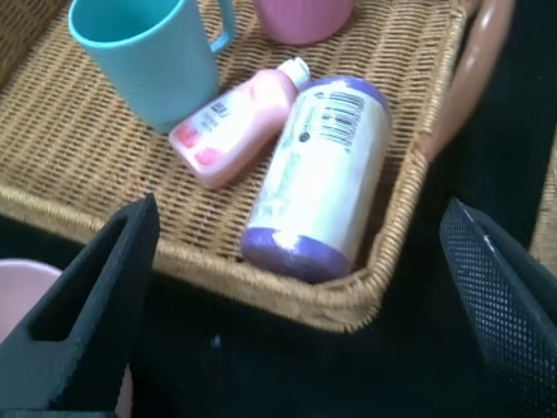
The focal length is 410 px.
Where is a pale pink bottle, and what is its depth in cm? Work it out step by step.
Pixel: (240, 114)
Edge pixels: (188, 165), (292, 82)
Size in the image = sqrt((292 - 188)^2 + (165 - 82)^2) = 133 px
Actual size ≈ 9.1 cm
Depth = focal length * actual size / size in the image = 410 * 9.1 / 133 = 28.1 cm
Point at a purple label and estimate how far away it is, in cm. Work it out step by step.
Pixel: (324, 172)
Edge pixels: (271, 160), (373, 194)
Size in the image = sqrt((373 - 271)^2 + (194 - 160)^2) = 108 px
Actual size ≈ 6.1 cm
Depth = focal length * actual size / size in the image = 410 * 6.1 / 108 = 23.2 cm
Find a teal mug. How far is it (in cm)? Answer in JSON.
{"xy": [140, 51], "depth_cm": 23.6}
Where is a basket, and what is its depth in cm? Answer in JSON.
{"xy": [17, 165], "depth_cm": 34.2}
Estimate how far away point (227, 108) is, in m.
0.280
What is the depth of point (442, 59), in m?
0.235
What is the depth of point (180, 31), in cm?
23.8
